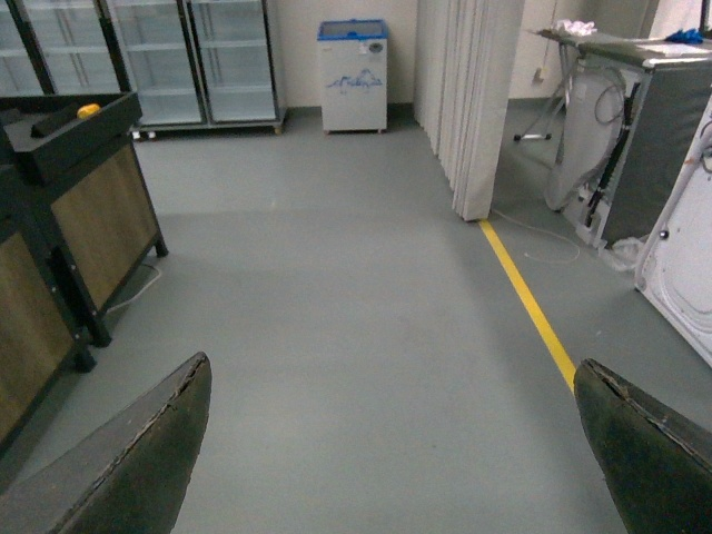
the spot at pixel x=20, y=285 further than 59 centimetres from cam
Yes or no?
Yes
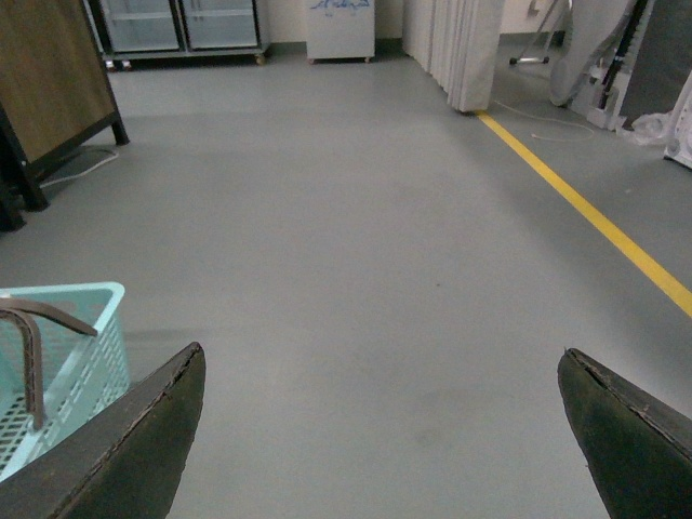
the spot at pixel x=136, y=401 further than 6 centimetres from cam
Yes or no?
Yes
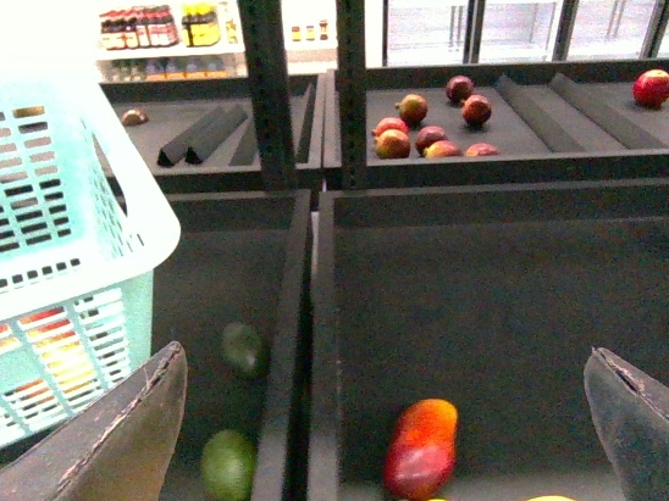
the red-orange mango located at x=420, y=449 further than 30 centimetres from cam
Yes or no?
Yes
